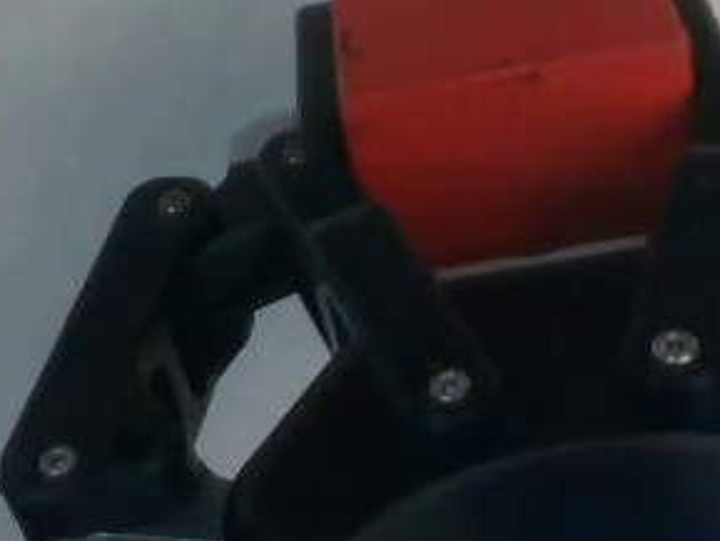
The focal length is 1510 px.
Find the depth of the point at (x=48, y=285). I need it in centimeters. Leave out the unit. 40.8
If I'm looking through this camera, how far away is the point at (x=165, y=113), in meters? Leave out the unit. 0.381
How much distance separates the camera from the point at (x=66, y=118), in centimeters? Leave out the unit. 38.0
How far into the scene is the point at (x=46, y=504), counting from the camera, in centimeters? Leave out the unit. 15.1
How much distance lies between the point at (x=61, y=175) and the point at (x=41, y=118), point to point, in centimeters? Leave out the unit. 1.7
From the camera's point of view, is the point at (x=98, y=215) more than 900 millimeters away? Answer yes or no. No.
